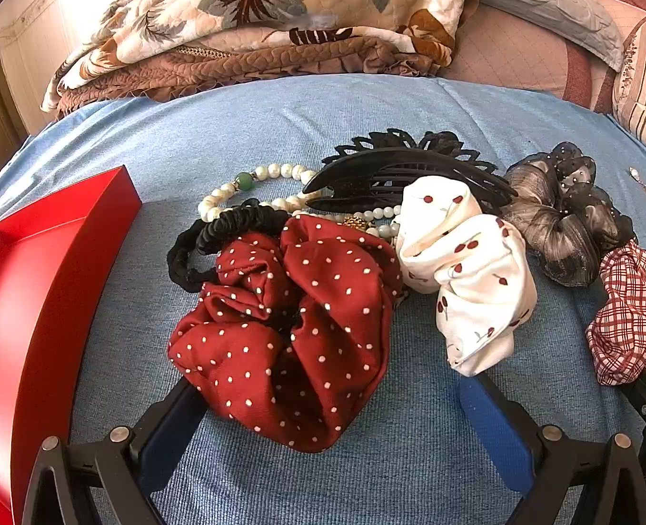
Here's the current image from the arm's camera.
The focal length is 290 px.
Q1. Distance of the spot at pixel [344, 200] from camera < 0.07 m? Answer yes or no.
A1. no

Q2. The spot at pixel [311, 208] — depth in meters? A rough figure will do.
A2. 0.16

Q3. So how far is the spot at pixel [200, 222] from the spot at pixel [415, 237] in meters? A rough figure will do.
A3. 0.12

